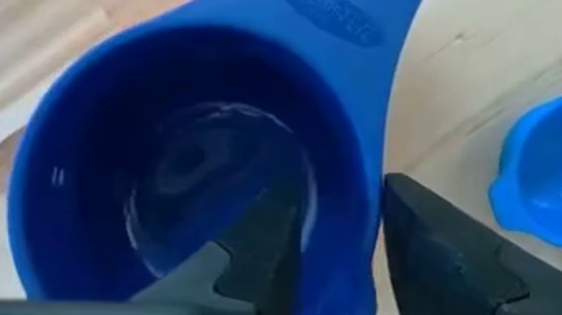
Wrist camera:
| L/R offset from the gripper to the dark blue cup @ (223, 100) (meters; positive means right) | -0.030 |
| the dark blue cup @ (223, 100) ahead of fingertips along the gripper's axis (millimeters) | 29 |
